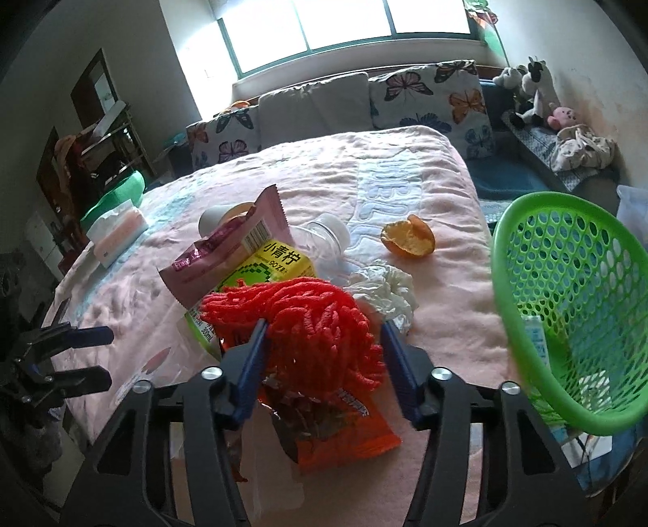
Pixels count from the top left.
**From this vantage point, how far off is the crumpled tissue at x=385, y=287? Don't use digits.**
fourteen centimetres

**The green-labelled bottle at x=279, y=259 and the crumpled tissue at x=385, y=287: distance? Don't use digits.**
nine centimetres

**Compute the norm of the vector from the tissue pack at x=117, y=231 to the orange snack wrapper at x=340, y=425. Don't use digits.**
sixty centimetres

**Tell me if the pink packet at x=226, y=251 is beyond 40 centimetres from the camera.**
no

